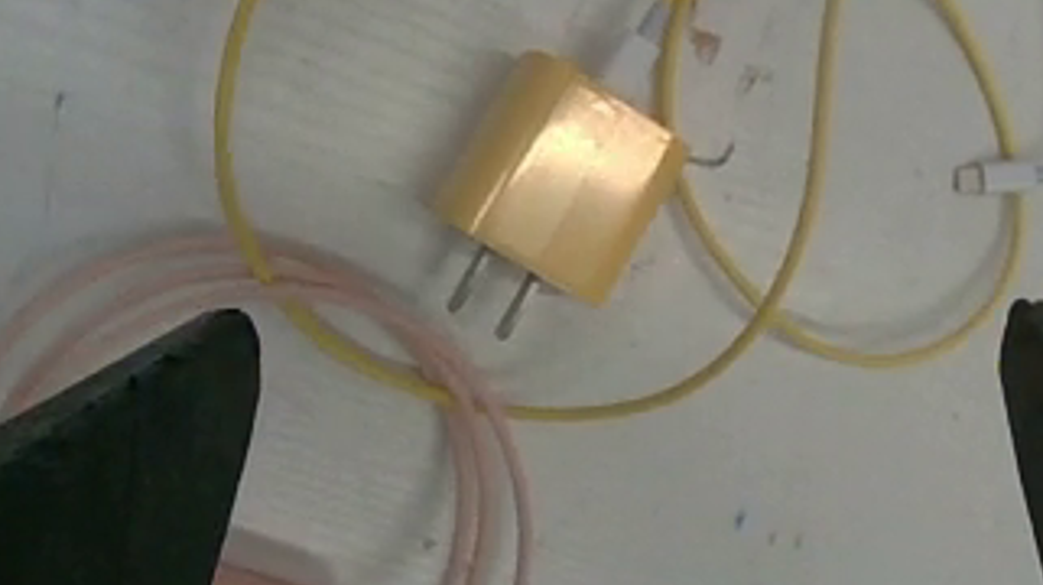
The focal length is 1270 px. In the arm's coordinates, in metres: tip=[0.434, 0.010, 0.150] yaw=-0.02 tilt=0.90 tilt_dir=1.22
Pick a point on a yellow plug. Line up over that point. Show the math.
Yellow plug: pixel (563, 173)
Spot straight below the gripper: (405, 216)
Offset right in the image ≈ 0.028 m
Offset up in the image ≈ 0.011 m
Image right, in the arm's axes = (cos(yaw), sin(yaw)) = (cos(-0.02), sin(-0.02)) = (1.000, -0.020)
Image up, in the arm's axes = (-sin(yaw), cos(yaw)) = (0.020, 1.000)
Move = offset right × image right + offset up × image up = 0.028 × (1.000, -0.020) + 0.011 × (0.020, 1.000) = (0.028, 0.010) m
Target = tip + move = (0.434, 0.010) + (0.028, 0.010) = (0.462, 0.020) m
Length of the move = √(0.028² + 0.010²) = 0.030 m
Lined up before moving (within 0.02 m)? 0.030 ≥ 0.02, so no
